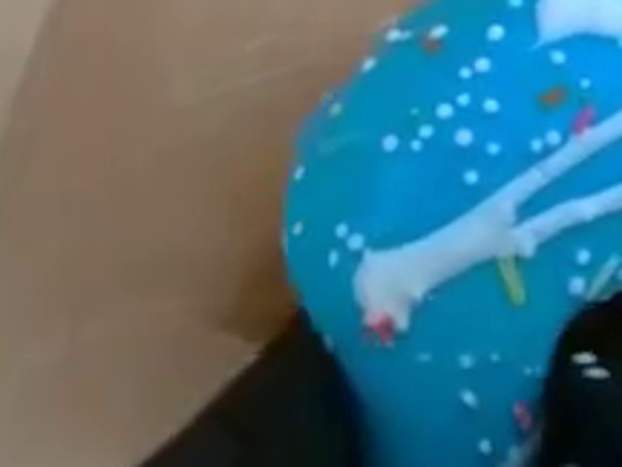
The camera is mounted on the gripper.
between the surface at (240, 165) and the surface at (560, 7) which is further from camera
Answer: The surface at (240, 165)
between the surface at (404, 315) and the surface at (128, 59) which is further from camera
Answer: The surface at (128, 59)
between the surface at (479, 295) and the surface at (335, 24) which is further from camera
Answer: The surface at (335, 24)
